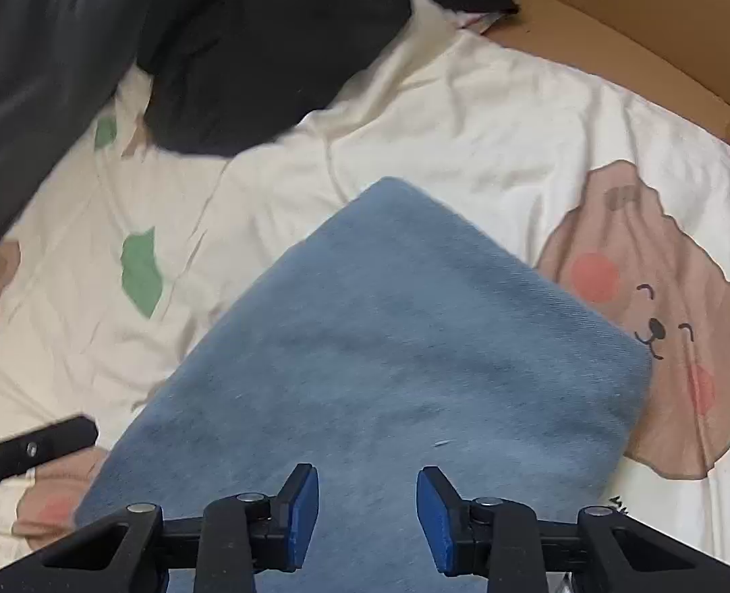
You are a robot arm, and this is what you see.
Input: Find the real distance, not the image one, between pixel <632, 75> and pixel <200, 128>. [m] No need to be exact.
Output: 0.43 meters.
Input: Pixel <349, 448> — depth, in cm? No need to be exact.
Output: 27 centimeters.
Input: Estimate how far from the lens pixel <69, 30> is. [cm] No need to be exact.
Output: 41 centimeters.
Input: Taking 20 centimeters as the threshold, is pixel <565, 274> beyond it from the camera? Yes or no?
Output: Yes.
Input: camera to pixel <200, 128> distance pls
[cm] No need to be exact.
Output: 43 centimeters.
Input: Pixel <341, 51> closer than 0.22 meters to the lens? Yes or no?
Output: No.
